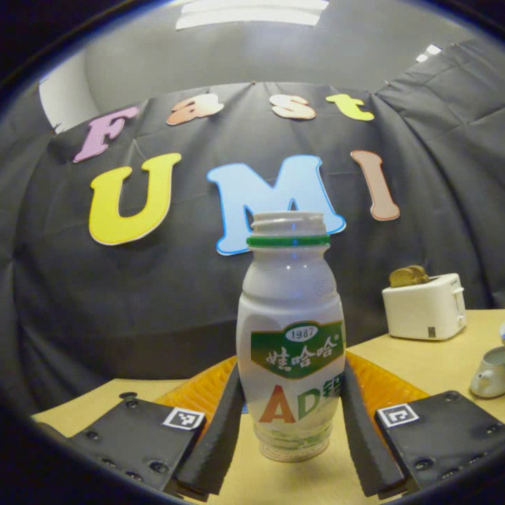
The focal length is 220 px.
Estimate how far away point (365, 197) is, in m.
0.729
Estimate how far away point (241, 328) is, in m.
0.098
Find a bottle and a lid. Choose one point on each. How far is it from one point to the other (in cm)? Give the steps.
Bottle: pixel (290, 323), depth ≈ 8.9 cm
Lid: pixel (287, 229), depth ≈ 9.3 cm
Difference in the image plane ≈ 4.5 cm
Depth difference = 9.3 - 8.9 = 0.4 cm
Distance = sqrt(difference in the image plane^2 + depth difference^2) = sqrt(4.5^2 + 0.4^2) = 4.5 cm
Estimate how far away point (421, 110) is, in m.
0.741
